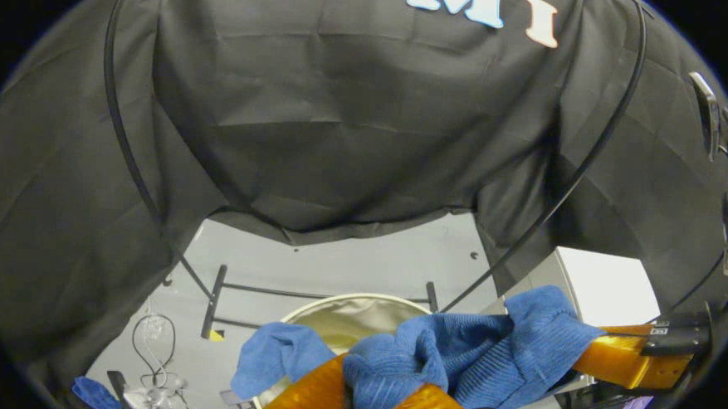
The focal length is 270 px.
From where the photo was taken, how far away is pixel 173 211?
91.2cm

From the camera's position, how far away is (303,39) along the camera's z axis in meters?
0.659

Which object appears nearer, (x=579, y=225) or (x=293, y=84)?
(x=293, y=84)

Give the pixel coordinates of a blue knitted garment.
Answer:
[461, 361]

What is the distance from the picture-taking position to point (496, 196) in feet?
3.776

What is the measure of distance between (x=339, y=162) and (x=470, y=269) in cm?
75.9

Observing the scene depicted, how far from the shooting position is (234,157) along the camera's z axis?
2.909 ft

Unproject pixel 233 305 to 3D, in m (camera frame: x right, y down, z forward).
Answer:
(-0.513, 0.444, 0.878)

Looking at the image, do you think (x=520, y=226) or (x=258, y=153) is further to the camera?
(x=520, y=226)

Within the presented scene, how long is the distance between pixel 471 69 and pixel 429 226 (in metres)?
0.804

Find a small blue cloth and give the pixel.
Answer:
(96, 396)

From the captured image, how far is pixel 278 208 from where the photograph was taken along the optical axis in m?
1.056

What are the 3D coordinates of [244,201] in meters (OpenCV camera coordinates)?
(-0.517, -0.022, 1.065)

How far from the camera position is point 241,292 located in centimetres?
92.1

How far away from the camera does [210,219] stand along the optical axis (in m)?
1.131

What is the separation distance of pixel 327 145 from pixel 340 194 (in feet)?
0.786

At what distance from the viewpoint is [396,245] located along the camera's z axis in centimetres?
112.9

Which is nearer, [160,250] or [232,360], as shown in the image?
[232,360]

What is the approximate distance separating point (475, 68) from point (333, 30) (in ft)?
1.606

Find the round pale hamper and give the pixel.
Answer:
[345,315]
